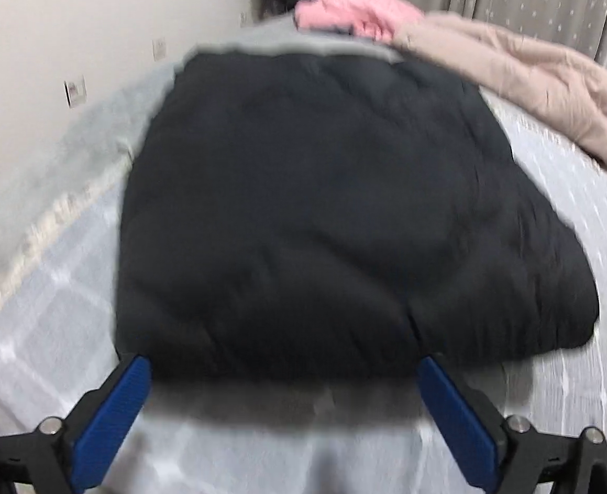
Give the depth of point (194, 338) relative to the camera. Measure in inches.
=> Estimated at 4.3 inches.
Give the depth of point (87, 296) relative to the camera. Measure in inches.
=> Estimated at 7.3 inches.
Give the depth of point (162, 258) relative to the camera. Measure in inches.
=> Estimated at 4.5 inches.
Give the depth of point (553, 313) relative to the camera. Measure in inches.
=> Estimated at 5.1 inches.
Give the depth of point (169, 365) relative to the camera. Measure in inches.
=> Estimated at 4.4 inches.
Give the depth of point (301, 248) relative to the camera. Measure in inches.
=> Estimated at 4.6 inches.
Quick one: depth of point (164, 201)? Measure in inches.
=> Around 5.1 inches.
